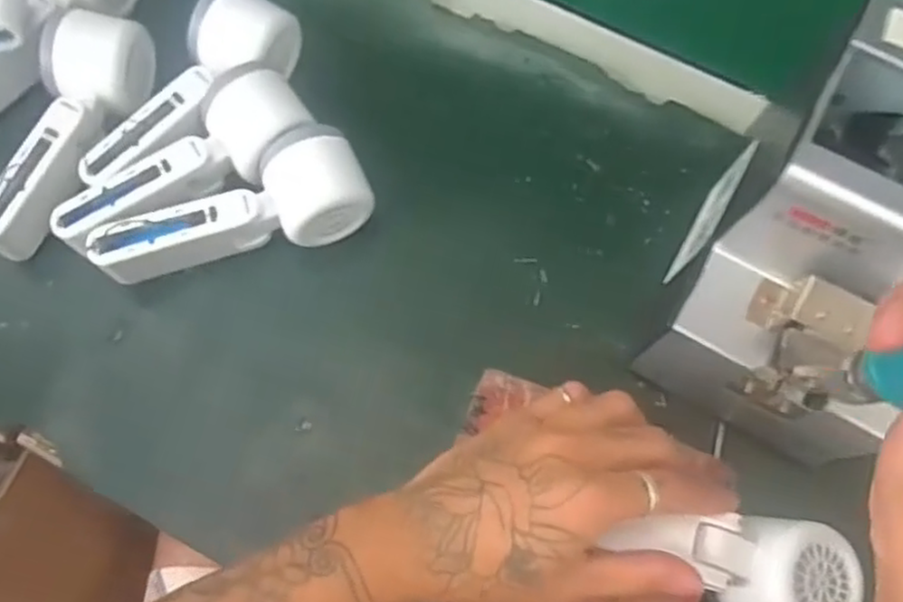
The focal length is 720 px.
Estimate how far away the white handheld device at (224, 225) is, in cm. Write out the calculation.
Opposite edges: (116, 281), (363, 169)
Physical span ≈ 16.4 cm
Span in the image = √((363 − 116)² + (281 − 169)²) = 271 px
Distance = focal length × physical span ÷ span in the image = 720 × 16.4 ÷ 271 = 43.6 cm
